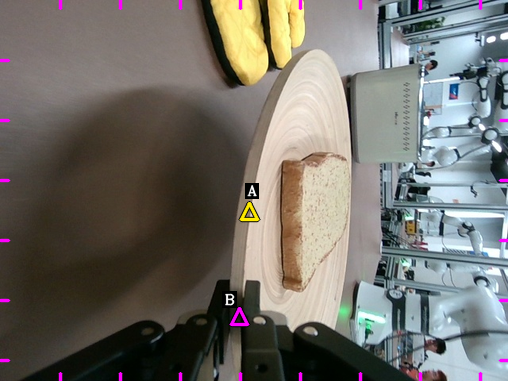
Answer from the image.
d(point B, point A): 4.8 cm.
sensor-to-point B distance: 14.1 cm.
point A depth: 14.4 cm.
